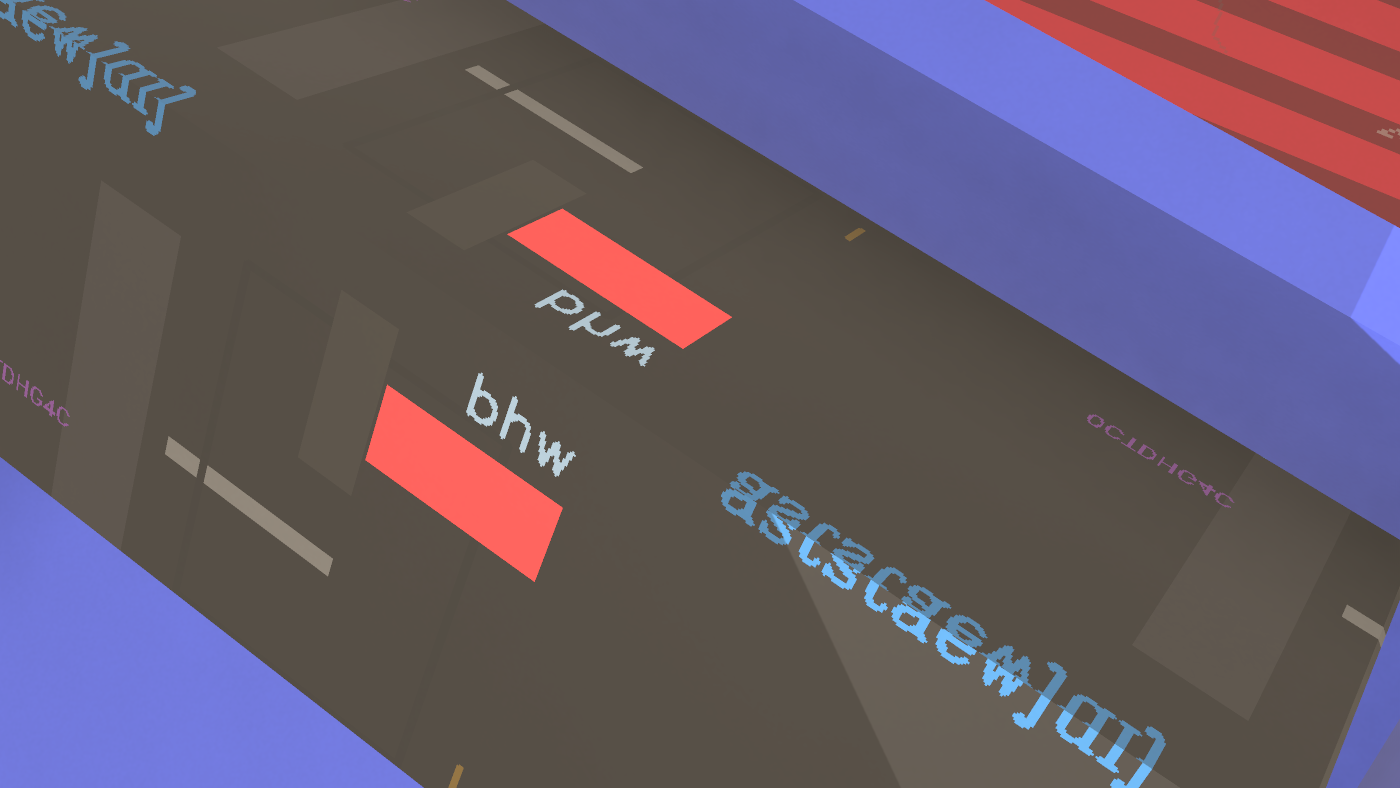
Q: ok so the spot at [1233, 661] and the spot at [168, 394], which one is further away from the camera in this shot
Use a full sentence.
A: Of the pair the spot at [1233, 661] and the spot at [168, 394], the one farther out is the spot at [168, 394].
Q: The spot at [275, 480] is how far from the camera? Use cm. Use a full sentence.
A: The distance from the camera to the spot at [275, 480] is 22.1 cm.
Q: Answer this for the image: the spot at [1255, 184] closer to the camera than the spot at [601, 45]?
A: Yes
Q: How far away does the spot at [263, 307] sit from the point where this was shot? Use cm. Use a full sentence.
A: The camera is separated from the spot at [263, 307] by 21.1 cm.
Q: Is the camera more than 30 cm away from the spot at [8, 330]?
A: No
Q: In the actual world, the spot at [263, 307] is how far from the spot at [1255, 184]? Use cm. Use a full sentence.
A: The distance from the spot at [263, 307] to the spot at [1255, 184] is 12.6 cm.
